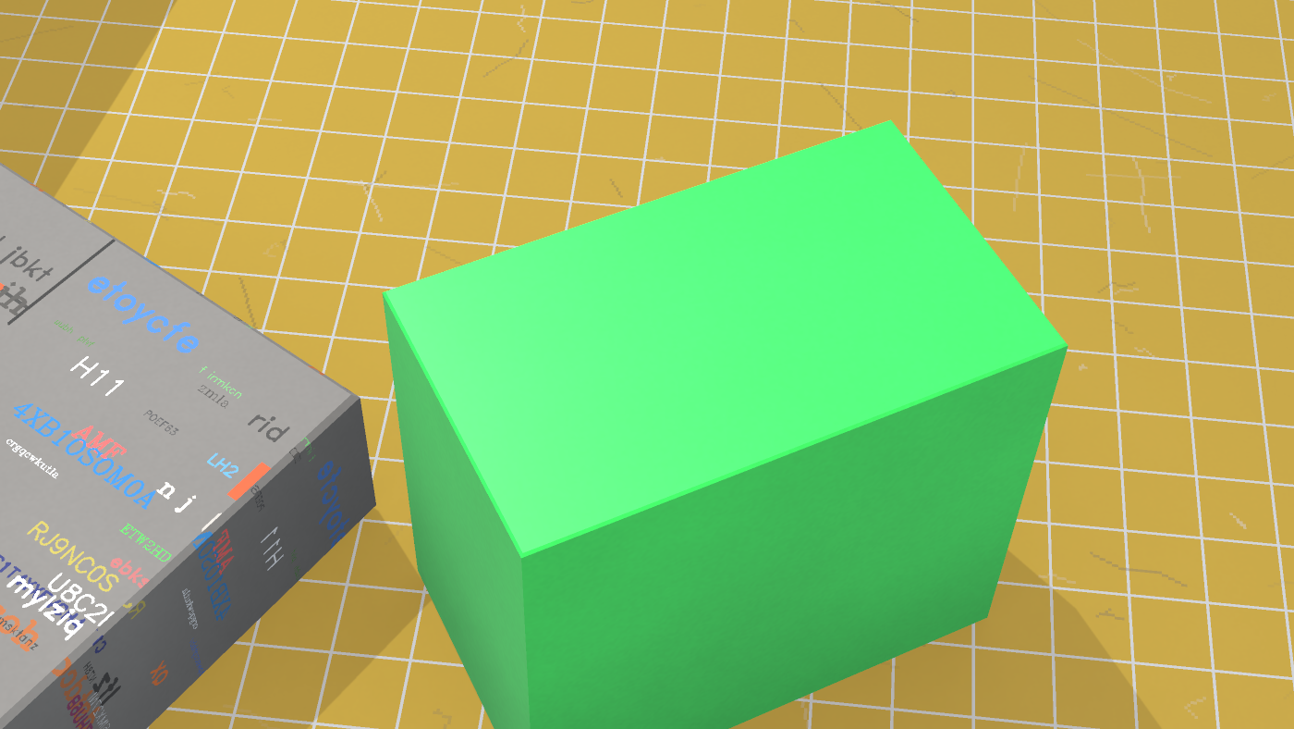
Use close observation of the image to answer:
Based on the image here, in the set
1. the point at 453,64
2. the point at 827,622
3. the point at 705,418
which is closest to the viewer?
the point at 705,418

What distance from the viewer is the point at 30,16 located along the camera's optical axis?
352 mm

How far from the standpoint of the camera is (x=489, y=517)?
0.719ft

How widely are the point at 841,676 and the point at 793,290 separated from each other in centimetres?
6.3

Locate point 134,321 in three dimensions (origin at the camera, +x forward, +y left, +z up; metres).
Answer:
(0.273, 0.071, 0.006)

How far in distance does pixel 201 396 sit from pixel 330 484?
0.021 m

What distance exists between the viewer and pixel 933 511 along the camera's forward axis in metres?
0.246

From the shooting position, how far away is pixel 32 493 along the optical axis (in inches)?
10.04

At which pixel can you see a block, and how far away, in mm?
[719,441], 220 mm

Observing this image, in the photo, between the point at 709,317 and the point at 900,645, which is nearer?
the point at 709,317

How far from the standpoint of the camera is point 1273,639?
27.7cm

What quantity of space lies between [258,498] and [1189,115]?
0.585 ft

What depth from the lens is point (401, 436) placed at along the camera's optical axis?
255 mm

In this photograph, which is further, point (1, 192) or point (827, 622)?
point (1, 192)

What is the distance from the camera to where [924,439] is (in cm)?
23.2

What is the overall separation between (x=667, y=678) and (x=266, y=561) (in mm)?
60

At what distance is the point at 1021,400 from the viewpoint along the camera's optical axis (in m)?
0.235

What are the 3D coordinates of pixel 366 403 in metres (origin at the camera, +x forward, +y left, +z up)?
(0.299, 0.043, -0.006)
